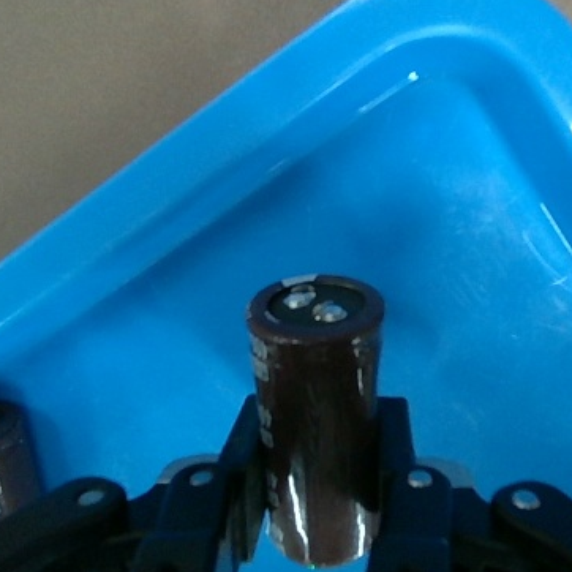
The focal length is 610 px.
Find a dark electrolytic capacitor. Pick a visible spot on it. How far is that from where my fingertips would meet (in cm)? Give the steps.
Where the fingertips would meet: at (325, 453), depth ≈ 16.4 cm
Dark electrolytic capacitor: at (315, 324), depth ≈ 12.8 cm
Forward = object depth - fingertip depth = 12.8 - 16.4 = -3.6 cm
Right of the fingertips ≈ 0.0 cm
Down from the fingertips ≈ -4.1 cm
Distance = √(forward² + right² + down²) = √((-3.6)² + 0.0² + (-4.1)²) = 5.5 cm
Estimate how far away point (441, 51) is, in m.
0.139
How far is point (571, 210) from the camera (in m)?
0.160
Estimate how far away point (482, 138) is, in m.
0.163
